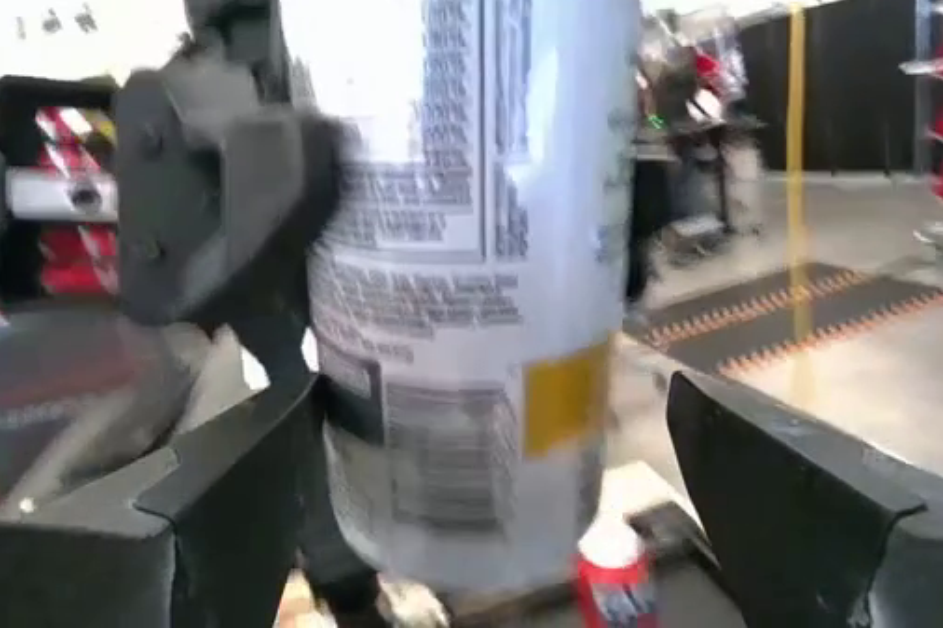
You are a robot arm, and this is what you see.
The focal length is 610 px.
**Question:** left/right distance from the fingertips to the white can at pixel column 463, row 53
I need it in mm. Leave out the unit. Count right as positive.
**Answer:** -7

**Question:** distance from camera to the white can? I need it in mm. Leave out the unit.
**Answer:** 80

